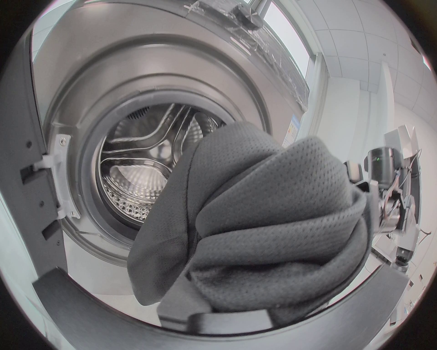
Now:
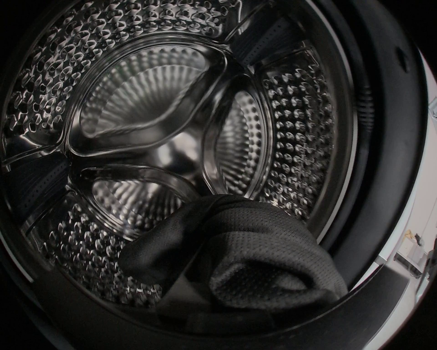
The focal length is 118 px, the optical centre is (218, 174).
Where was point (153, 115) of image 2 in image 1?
[147, 132]
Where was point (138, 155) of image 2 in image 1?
[140, 152]
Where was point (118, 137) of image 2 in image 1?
[128, 143]
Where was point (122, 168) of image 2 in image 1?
[130, 159]
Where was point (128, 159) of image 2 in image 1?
[134, 154]
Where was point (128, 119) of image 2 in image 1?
[134, 134]
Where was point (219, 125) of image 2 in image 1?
[182, 136]
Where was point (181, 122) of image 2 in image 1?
[162, 136]
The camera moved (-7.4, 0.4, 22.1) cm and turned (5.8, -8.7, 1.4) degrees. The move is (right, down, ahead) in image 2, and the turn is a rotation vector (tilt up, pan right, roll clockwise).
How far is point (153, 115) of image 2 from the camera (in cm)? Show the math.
Same point in image 1: (147, 132)
Lens distortion: too large to triangulate
Estimated depth ≈ 17.6 cm
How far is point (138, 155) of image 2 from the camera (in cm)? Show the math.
Same point in image 1: (140, 152)
Lens distortion: too large to triangulate
Estimated depth ≈ 18.9 cm
